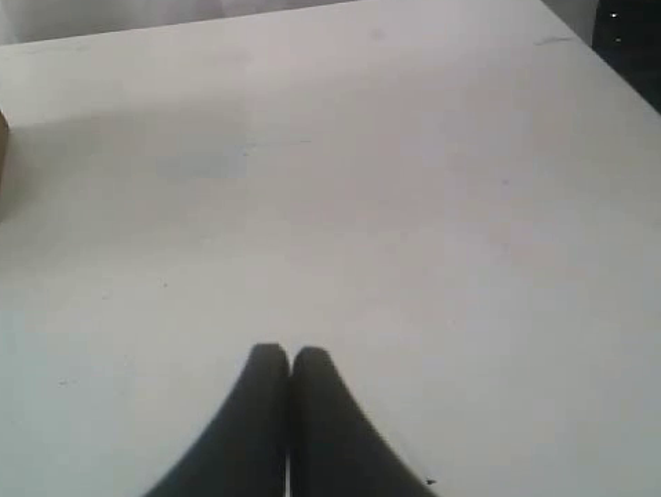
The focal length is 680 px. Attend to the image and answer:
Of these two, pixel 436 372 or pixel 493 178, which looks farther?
pixel 493 178

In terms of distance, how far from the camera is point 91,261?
394mm

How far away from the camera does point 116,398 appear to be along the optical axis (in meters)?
0.317

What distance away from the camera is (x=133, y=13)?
73.9 cm

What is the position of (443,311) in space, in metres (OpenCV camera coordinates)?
(0.056, 0.031, 0.344)

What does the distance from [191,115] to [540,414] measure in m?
0.344

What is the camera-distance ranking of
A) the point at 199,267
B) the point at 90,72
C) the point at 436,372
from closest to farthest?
the point at 436,372, the point at 199,267, the point at 90,72

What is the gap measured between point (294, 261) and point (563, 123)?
216 millimetres

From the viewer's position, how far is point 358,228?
15.75 inches

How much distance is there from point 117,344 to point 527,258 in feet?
0.708

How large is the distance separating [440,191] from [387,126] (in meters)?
0.088

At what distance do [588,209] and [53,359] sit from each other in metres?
0.298

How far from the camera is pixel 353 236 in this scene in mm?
395

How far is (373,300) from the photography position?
35.4 centimetres

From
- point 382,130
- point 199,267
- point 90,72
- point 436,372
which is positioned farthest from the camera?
point 90,72

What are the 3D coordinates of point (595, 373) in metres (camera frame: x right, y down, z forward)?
(0.115, 0.054, 0.310)

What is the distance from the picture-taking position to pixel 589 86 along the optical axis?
1.655 ft

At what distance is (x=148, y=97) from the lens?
21.66 inches

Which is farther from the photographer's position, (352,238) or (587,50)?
(587,50)

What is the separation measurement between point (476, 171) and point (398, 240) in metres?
0.083

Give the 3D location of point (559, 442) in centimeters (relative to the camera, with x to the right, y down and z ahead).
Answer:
(9.1, 7.7, 28.5)

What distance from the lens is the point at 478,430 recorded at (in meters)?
0.292

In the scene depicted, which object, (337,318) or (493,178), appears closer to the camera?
(337,318)
